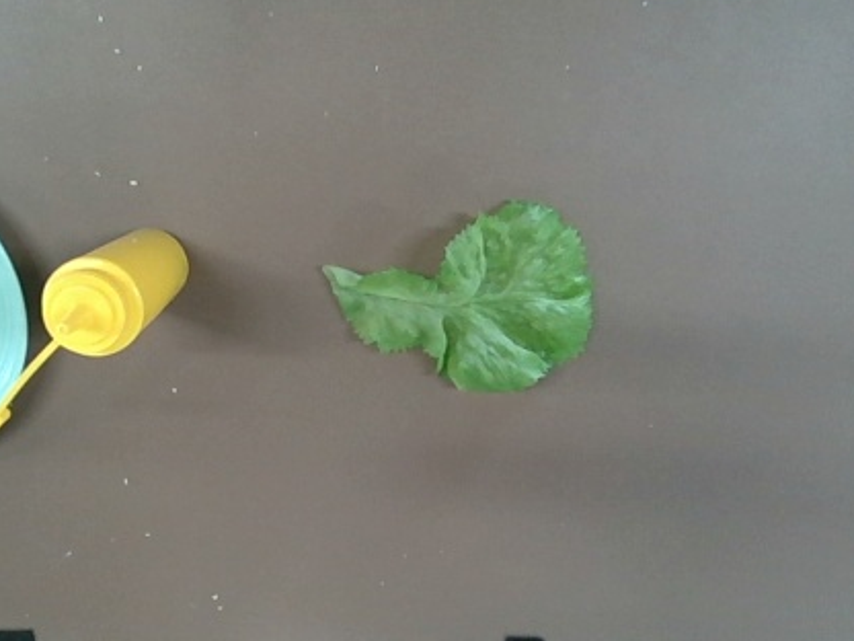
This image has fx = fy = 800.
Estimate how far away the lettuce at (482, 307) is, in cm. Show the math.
Physical size ≈ 14.5 cm
Opposite edges: (372, 347), (588, 269)
Size in pixels = √((588 − 372)² + (347 − 269)²) = 230 px
Distance from the camera = focal length × physical size / size in pixels = 800 × 14.5 / 230 = 50.4 cm
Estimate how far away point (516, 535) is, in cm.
55.5
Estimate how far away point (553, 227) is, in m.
0.49
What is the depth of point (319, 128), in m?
0.48
